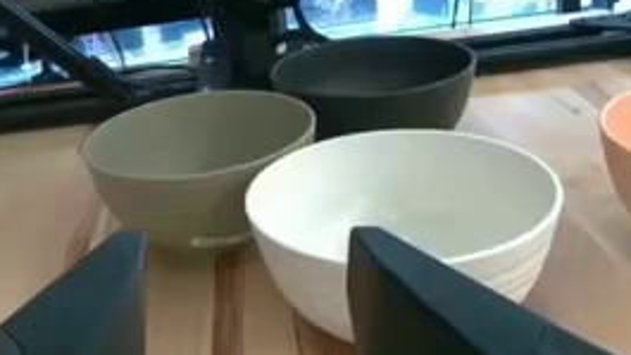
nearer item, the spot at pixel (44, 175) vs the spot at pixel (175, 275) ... the spot at pixel (175, 275)
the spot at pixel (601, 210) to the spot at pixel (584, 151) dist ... 9.6 centimeters
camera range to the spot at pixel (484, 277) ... 33.9 centimeters
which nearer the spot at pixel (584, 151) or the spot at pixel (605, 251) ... the spot at pixel (605, 251)
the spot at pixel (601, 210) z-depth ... 52.0 centimeters
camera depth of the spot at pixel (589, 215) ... 51.8 centimeters
